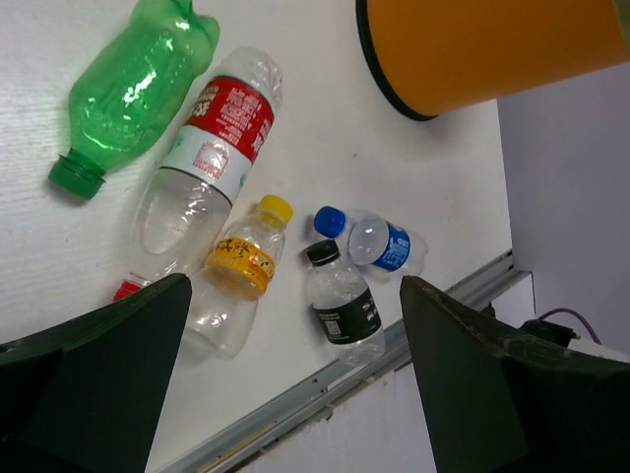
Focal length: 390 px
Express the green bottle's location in a fingertip-centered frame whose axes match the camera (x right, y down, z forward). Units: inches. (-4.7, -4.3, 4.3)
How is the yellow label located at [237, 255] positioned relative to the gripper's fingertips? Answer with x, y, z in inches, where the camera axes are x right, y down, z forward. (-2.0, -0.2, 6.3)
